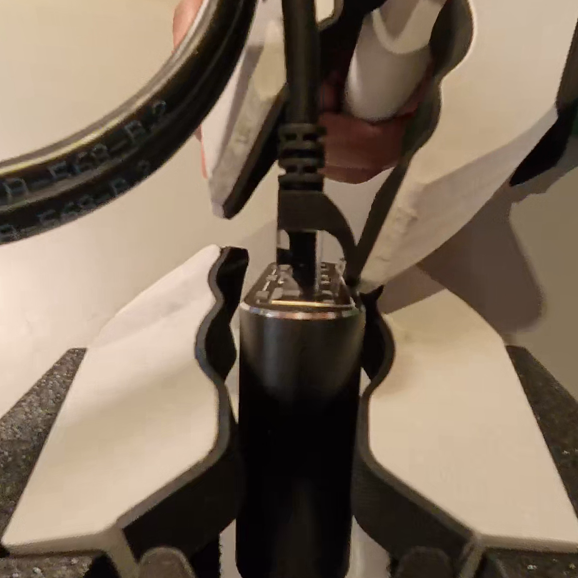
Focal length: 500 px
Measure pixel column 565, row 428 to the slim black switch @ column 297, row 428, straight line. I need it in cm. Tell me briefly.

Best guess: 4 centimeters.

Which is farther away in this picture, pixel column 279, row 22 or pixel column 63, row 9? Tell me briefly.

Pixel column 63, row 9 is farther.

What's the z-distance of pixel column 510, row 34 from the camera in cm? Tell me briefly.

Pixel column 510, row 34 sits about 11 centimeters away.

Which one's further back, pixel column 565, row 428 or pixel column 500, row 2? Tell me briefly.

I'd go with pixel column 500, row 2.

